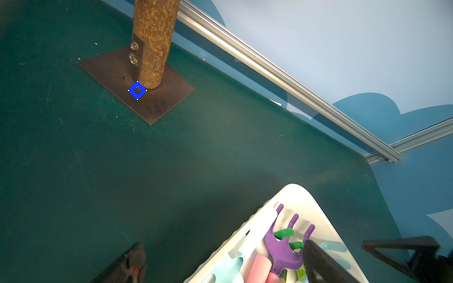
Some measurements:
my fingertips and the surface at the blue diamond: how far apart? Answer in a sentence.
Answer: Right now, the surface at the blue diamond is 27.2 cm from the gripper tips.
